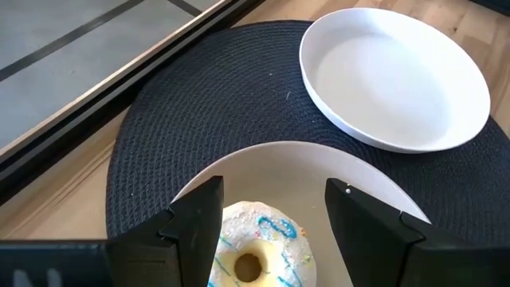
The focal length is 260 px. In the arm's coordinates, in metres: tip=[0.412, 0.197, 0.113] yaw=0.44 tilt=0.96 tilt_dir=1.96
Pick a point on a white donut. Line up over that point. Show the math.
White donut: pixel (260, 235)
Spot straight below the gripper: (265, 234)
Offset right in the image ≈ -0.002 m
Offset up in the image ≈ 0.000 m
Image right, in the arm's axes = (cos(yaw), sin(yaw)) = (cos(0.44), sin(0.44)) = (0.905, 0.426)
Image up, in the arm's axes = (-sin(yaw), cos(yaw)) = (-0.426, 0.905)
Move = offset right * image right + offset up * image up = -0.002 * (0.905, 0.426) + 0.000 * (-0.426, 0.905) = (-0.002, -0.001) m
New position = tip + move = (0.412, 0.197) + (-0.002, -0.001) = (0.410, 0.196) m
Length of the move = sqrt((-0.002)^2 + (-0.001)^2) = 0.002 m
Lined up to begin with (within 0.02 m)? 0.002 < 0.02, so yes
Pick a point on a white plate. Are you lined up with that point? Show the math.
White plate: pixel (395, 84)
Spot straight below the gripper: (265, 234)
Offset right in the image ≈ 0.149 m
Offset up in the image ≈ 0.172 m
Image right, in the arm's axes = (cos(yaw), sin(yaw)) = (cos(0.44), sin(0.44)) = (0.905, 0.426)
Image up, in the arm's axes = (-sin(yaw), cos(yaw)) = (-0.426, 0.905)
Move = offset right * image right + offset up * image up = 0.149 * (0.905, 0.426) + 0.172 * (-0.426, 0.905) = (0.062, 0.219) m
New position = tip + move = (0.412, 0.197) + (0.062, 0.219) = (0.474, 0.416) m
Length of the move = sqrt(0.062^2 + 0.219^2) = 0.228 m
Lined up (within 0.02 m)? 0.228 >= 0.02, so no
